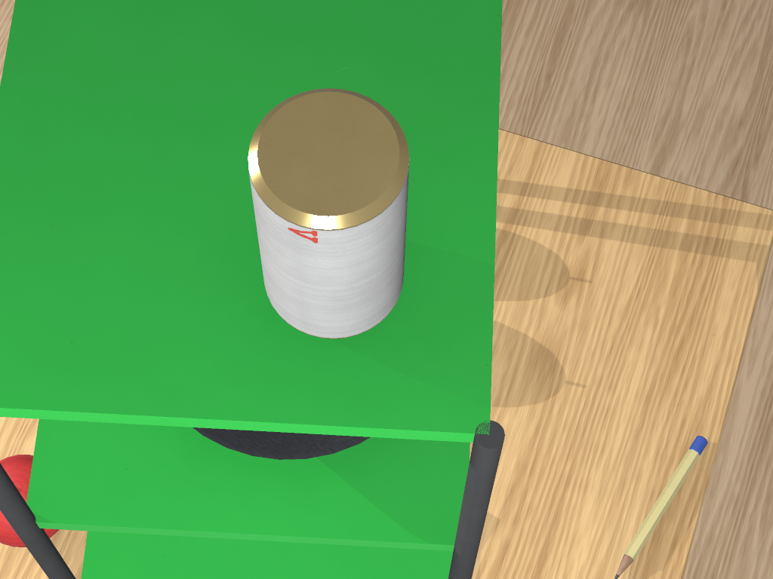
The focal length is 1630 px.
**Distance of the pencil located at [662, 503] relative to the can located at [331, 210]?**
About 74 cm.

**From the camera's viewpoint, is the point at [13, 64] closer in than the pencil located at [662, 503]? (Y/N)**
Y

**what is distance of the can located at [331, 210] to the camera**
About 65 cm from the camera.

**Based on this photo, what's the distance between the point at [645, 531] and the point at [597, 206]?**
It's about 30 cm.

